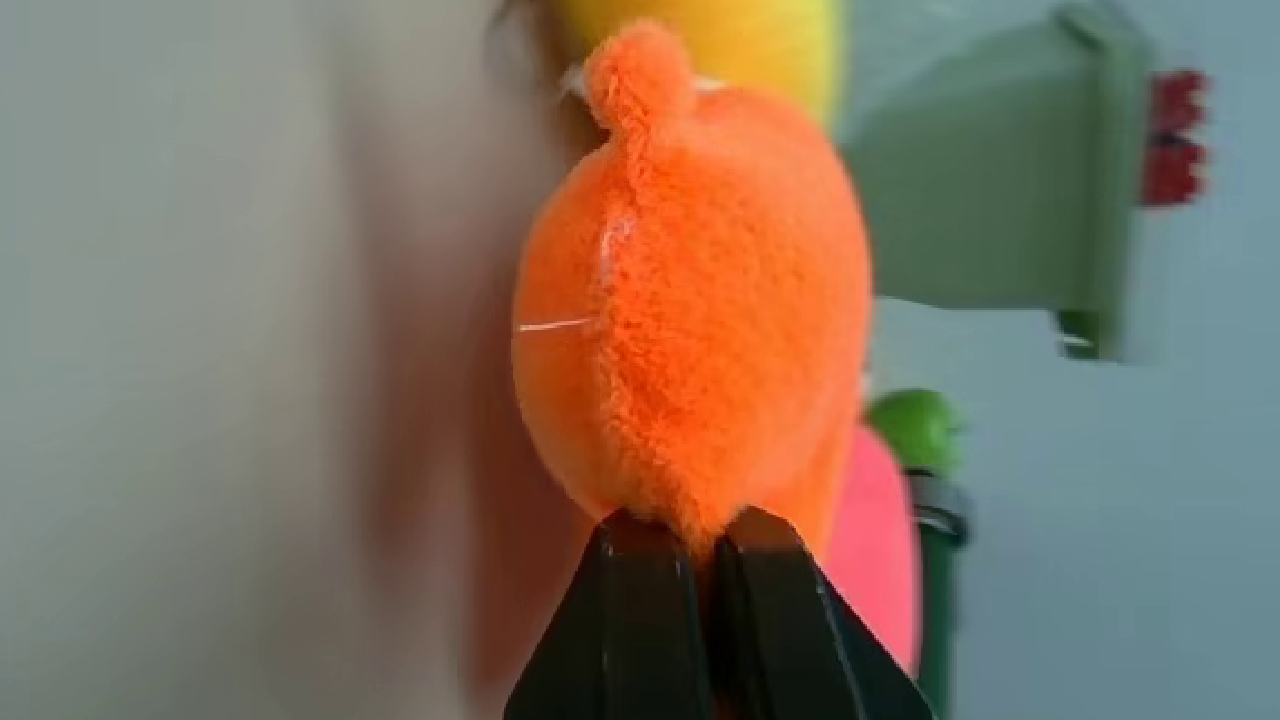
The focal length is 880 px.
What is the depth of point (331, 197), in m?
0.117
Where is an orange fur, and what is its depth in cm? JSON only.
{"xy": [690, 351], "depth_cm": 8.7}
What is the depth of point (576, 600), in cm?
8.0
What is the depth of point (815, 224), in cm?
9.5
